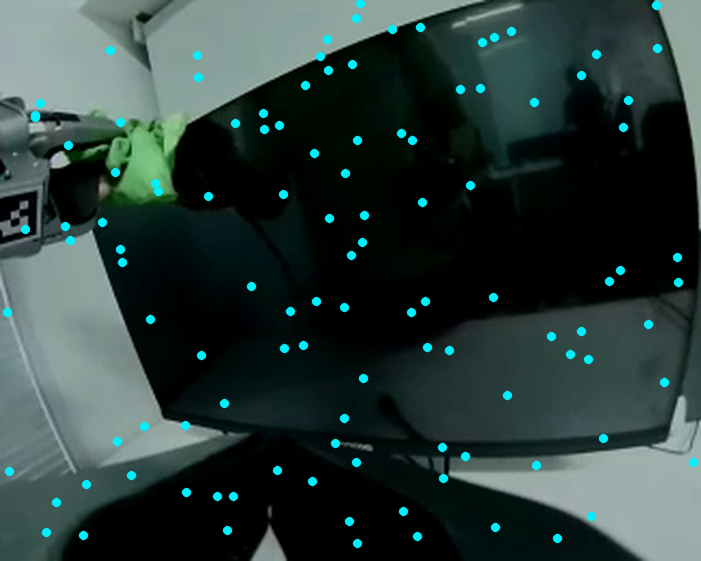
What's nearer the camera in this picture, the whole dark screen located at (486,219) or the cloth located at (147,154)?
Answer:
whole dark screen
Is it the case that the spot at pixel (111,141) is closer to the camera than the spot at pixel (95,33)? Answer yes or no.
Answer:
yes
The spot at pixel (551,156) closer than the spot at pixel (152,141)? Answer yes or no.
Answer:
yes
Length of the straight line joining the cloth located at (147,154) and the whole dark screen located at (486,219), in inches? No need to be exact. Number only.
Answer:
12
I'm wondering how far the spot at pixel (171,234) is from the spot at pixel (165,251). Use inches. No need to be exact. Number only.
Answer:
1
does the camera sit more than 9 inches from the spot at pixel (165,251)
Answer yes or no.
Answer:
yes
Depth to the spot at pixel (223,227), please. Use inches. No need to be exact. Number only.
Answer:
11
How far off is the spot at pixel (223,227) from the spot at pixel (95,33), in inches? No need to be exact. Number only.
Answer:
31
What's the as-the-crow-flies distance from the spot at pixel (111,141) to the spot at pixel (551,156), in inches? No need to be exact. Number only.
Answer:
15
